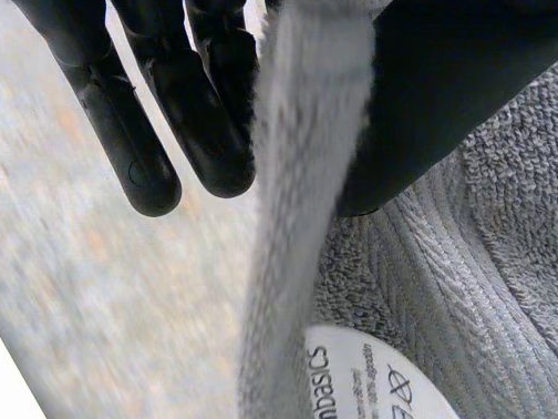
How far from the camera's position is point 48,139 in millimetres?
640

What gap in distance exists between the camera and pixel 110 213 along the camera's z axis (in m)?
0.661

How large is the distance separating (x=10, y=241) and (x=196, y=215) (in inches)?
10.99

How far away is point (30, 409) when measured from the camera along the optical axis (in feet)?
2.138

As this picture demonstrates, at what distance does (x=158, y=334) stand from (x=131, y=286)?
85 millimetres

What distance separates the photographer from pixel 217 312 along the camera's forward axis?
683 millimetres

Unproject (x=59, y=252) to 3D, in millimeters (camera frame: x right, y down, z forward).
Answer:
(-333, 65, 657)

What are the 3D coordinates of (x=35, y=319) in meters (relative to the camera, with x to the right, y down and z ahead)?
(-0.370, 0.168, 0.661)

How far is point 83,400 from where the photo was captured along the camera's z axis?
0.668 metres

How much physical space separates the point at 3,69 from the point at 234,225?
15.95 inches

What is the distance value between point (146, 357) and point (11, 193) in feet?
1.050

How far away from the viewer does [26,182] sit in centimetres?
64.3

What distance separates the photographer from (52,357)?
2.181ft

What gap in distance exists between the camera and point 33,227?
0.651 metres

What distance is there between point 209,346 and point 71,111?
0.413 meters

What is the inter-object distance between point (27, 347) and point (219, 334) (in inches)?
11.52

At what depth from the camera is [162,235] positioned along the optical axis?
671 millimetres

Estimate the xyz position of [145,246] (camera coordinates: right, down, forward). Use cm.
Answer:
(-20.5, 5.7, 66.9)
